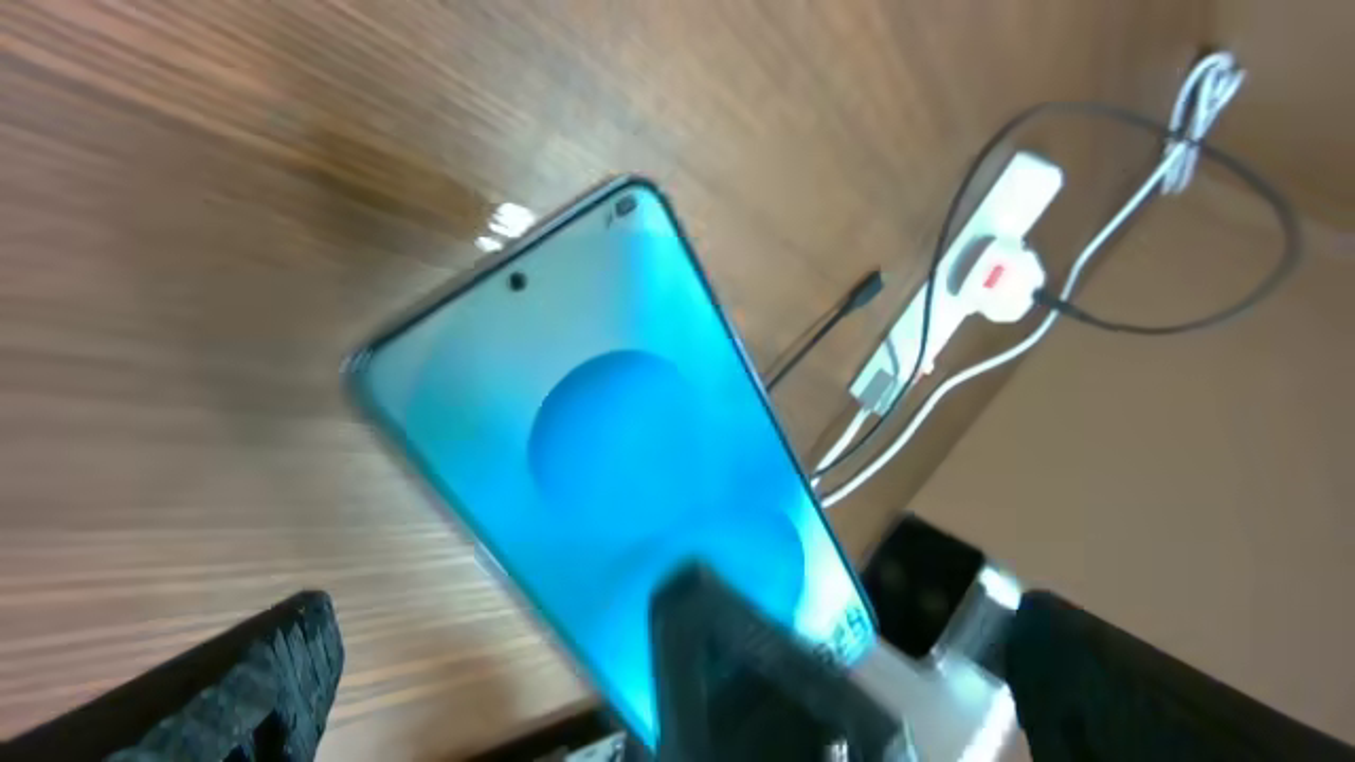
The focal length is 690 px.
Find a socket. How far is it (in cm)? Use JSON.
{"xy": [1023, 191], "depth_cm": 45.3}
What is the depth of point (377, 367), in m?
0.112
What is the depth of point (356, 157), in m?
0.180
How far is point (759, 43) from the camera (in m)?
0.248
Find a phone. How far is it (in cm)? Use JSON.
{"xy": [562, 392], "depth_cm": 13.0}
